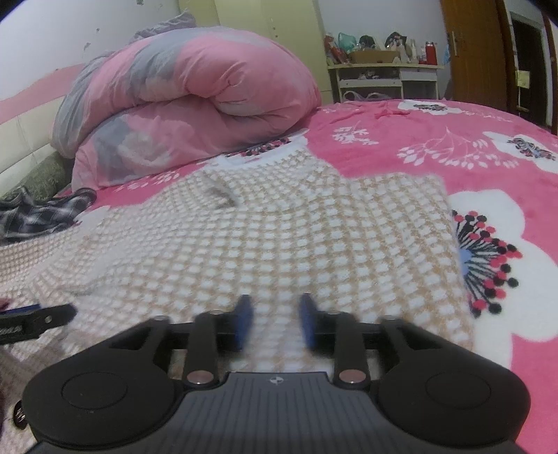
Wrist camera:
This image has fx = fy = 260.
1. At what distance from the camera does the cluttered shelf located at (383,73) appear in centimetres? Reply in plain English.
About 144.7 centimetres from the camera.
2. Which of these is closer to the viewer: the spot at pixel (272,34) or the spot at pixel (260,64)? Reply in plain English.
Pretty sure it's the spot at pixel (260,64).
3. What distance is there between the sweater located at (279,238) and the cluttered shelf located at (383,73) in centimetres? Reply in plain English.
About 186.4 centimetres apart.
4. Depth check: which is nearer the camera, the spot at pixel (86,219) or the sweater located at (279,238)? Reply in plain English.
The sweater located at (279,238) is the nearer one.
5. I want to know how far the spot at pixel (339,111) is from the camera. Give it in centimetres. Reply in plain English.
68.5 centimetres or so.
